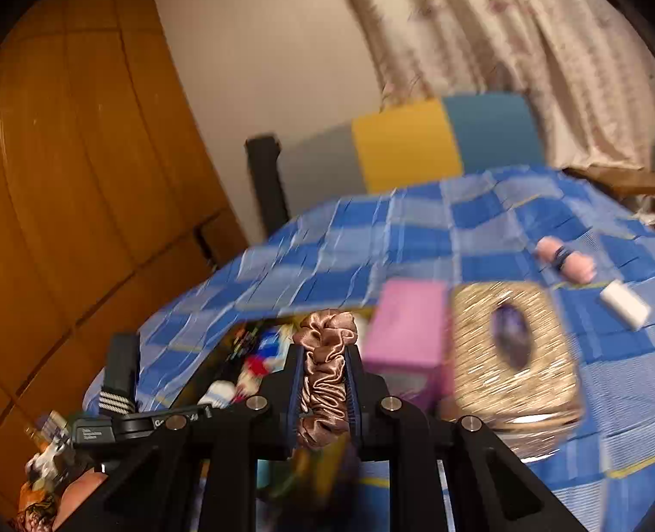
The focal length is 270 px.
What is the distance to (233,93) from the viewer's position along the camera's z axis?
1.18 metres

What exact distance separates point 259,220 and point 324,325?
5.027ft

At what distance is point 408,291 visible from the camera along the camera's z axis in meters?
0.24

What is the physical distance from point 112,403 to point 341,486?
0.717 feet

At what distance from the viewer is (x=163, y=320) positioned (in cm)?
75.7

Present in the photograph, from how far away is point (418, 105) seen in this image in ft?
2.88

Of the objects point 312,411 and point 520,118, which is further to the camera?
point 520,118

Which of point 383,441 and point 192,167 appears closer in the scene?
point 383,441

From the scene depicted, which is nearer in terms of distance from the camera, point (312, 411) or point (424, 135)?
point (312, 411)

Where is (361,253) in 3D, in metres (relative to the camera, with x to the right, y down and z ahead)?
(0.087, -0.031, 0.670)

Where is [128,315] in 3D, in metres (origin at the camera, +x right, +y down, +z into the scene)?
(-0.797, 0.186, 0.830)

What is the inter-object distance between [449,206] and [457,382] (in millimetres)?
695

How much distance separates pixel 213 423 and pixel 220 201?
1.58 meters

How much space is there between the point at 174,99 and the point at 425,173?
1429mm

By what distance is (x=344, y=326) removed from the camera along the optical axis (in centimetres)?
12.5

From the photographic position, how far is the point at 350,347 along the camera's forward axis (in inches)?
4.45

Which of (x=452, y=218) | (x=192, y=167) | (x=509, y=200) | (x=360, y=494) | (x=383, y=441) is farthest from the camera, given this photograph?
(x=192, y=167)

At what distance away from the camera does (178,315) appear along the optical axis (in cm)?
74.7

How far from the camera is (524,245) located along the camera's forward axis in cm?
45.3

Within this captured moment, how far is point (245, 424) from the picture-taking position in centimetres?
6.2

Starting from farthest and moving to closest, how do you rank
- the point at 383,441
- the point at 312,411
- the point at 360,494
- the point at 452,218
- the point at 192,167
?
the point at 192,167 → the point at 452,218 → the point at 360,494 → the point at 312,411 → the point at 383,441

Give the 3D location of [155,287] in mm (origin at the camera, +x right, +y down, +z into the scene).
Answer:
(-750, 85, 982)

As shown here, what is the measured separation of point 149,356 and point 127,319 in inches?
15.76
